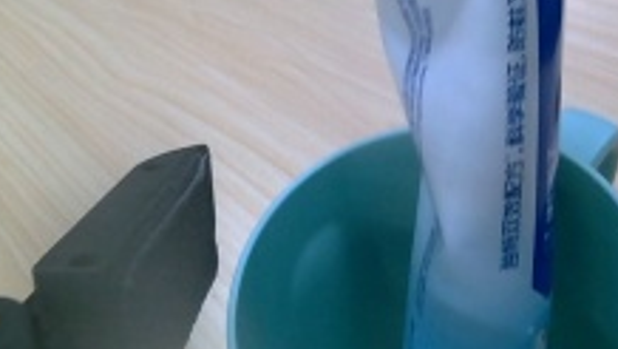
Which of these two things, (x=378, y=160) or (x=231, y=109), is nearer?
(x=378, y=160)

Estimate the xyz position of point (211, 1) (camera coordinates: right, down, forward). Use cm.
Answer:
(-6.1, -10.9, 39.2)

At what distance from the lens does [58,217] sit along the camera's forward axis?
300 mm

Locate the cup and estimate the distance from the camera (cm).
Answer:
(338, 302), 16.7 cm

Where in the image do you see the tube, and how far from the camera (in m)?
(474, 89), 0.093 m

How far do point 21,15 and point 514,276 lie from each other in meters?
0.413

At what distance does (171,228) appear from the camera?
81mm

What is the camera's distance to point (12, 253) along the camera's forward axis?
291 mm

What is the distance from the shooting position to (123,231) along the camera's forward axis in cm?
7.7

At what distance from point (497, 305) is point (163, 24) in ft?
1.065

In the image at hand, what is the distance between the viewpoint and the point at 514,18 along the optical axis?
0.085 m

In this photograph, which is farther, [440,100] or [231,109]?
[231,109]

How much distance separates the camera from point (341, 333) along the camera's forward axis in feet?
0.569

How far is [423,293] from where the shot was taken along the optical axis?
12.1cm

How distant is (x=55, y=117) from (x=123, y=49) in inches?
2.31

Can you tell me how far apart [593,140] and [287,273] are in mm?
82

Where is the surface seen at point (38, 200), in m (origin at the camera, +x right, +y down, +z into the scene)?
(-0.128, 0.012, 0.310)

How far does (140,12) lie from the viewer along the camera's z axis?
400 mm

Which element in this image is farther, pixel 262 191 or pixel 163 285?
pixel 262 191
